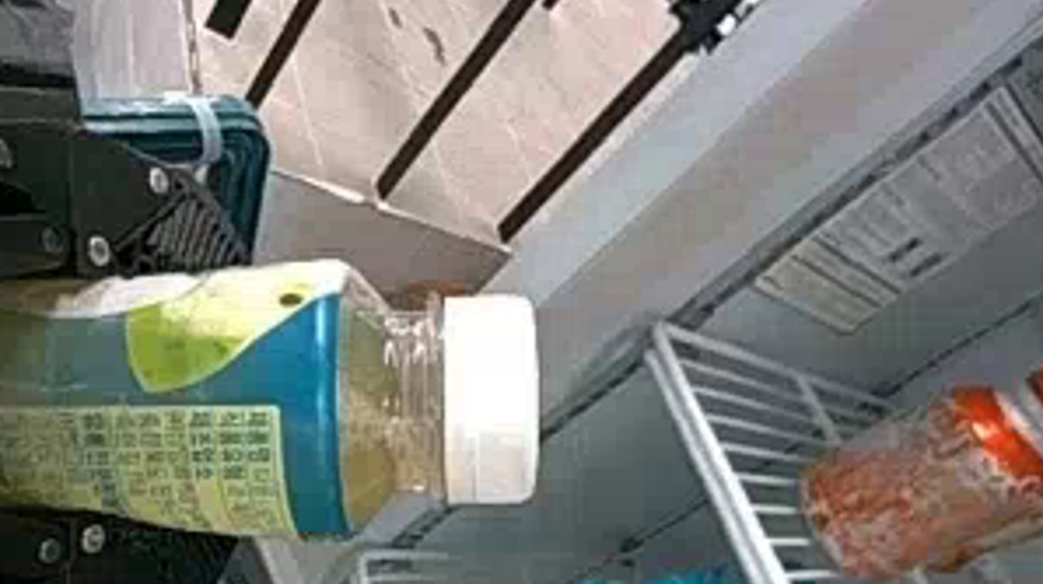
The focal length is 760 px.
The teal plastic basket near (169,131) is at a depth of 0.190 m.
